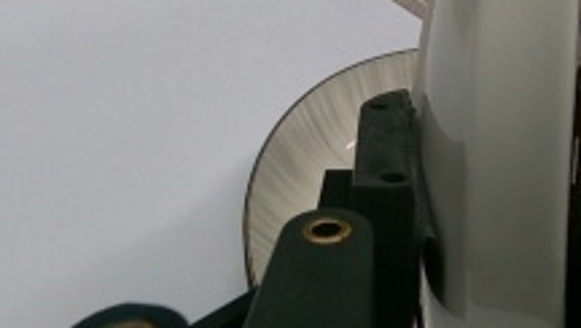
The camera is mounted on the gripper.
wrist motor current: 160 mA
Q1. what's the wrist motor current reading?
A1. The wrist motor current reads 160 mA.

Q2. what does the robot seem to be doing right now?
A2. It looks like the gripper is at or near a large whitish object, maybe to grasp or move it.

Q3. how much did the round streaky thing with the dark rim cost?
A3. Can't tell its price from a photo.

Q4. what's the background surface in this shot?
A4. Plain, pale white-grey surface

Q5. Depth of the spot at 504,33 from the viewer? Reply in plain English.
A5. 6.5cm, roughly.

